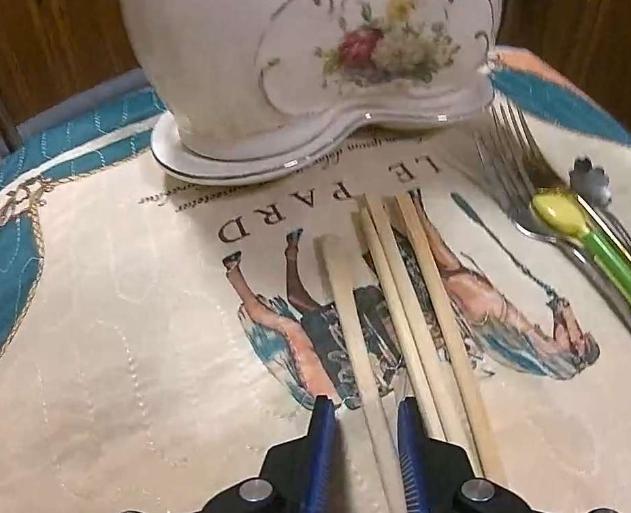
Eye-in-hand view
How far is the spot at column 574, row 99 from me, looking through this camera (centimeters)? That's 25.1 cm.
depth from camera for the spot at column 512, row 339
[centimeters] Estimated at 13.6 cm.
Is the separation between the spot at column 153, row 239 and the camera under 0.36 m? yes
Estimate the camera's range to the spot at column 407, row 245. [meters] 0.167 m or so.
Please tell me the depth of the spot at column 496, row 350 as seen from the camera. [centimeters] It's 13.3 cm away.
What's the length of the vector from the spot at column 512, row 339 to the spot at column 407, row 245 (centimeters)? Approximately 5.7 cm.
